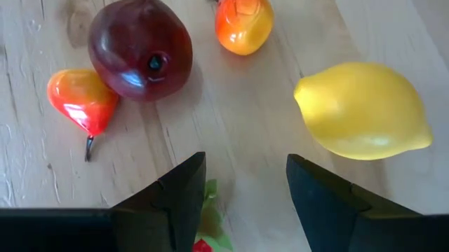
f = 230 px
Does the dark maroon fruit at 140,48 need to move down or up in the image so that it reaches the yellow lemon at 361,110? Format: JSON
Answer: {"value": "down"}
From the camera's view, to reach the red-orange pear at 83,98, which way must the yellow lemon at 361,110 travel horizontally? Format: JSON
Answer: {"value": "left"}
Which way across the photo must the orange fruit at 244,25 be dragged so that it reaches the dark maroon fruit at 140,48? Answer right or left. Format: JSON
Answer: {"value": "left"}
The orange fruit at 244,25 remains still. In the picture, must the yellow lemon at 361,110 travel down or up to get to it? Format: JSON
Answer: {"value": "up"}
